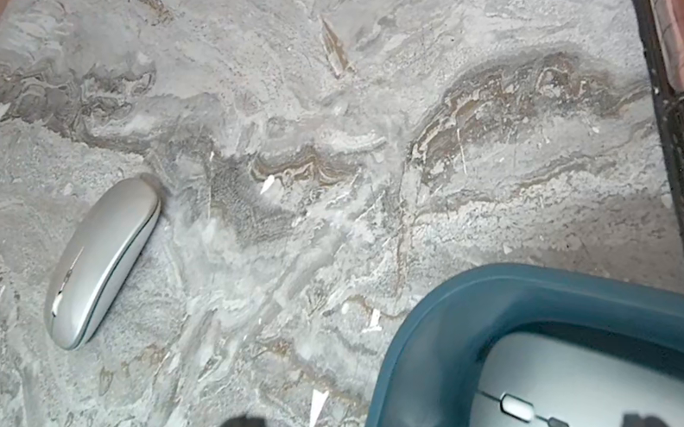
<question>How far does the spot at pixel (389,204) lie from the point of view of this shot? Say it as you would aloud.</question>
<answer>three hundred twenty-five millimetres</answer>
<question>What's the distance between the spot at pixel (76,378) and the spot at pixel (522,177)? Say it as you would aloud.</question>
<answer>three hundred twenty-four millimetres</answer>
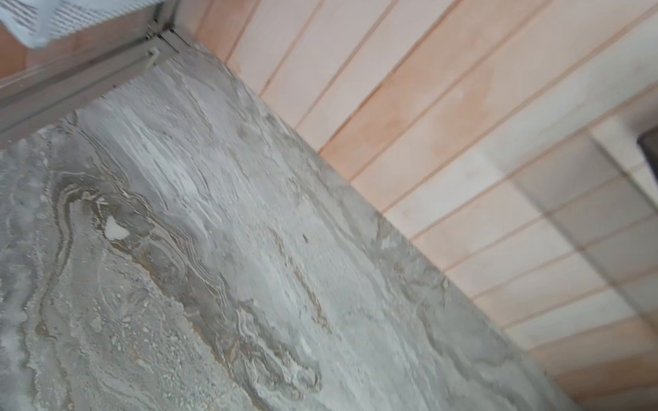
<question>How far does the spot at pixel (202,359) lie from the point of view of this shot? Say it as you would aloud.</question>
<answer>two hundred forty-seven millimetres</answer>
<question>What's the distance between the spot at pixel (112,268) and the spot at pixel (202,359)? Say it as you would aloud.</question>
<answer>ninety-five millimetres</answer>
